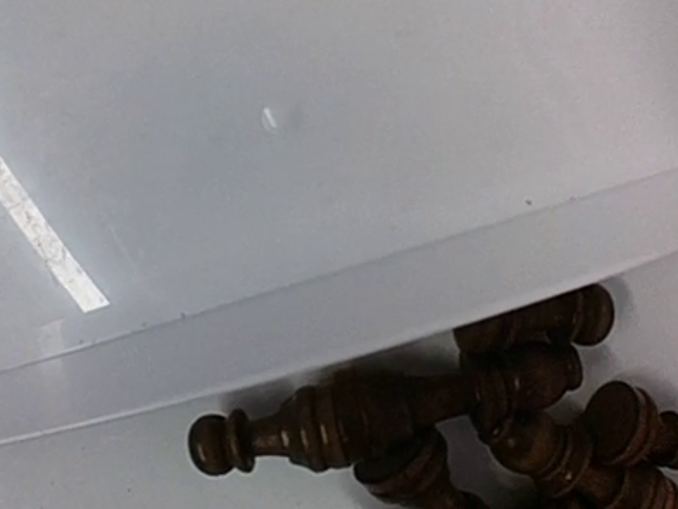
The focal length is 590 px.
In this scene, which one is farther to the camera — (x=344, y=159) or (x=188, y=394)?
(x=344, y=159)

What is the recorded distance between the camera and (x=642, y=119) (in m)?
0.09

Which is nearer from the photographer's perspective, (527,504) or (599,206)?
(599,206)

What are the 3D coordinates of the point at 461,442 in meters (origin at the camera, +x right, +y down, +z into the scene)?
(0.024, 0.037, 0.109)

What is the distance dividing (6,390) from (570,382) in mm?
102

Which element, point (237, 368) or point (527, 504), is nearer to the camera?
point (237, 368)

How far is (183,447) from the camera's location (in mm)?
110

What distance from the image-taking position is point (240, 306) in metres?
0.10

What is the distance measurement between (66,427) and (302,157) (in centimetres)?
5.6

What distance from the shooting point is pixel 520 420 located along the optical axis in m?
0.10

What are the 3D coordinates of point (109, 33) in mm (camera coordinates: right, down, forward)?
(-39, -37, 89)

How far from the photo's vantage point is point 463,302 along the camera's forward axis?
7.5 cm

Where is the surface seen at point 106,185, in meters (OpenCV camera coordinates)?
(-0.040, -0.012, 0.096)

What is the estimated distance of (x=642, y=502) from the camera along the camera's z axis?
9.7 cm

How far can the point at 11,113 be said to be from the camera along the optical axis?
0.09 meters

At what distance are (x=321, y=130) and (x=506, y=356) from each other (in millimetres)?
49

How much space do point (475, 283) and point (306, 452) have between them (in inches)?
1.59

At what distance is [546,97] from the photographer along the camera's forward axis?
0.09 meters

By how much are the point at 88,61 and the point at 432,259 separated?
0.218 feet

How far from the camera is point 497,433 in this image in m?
0.10

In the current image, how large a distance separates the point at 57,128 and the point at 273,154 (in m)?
0.04
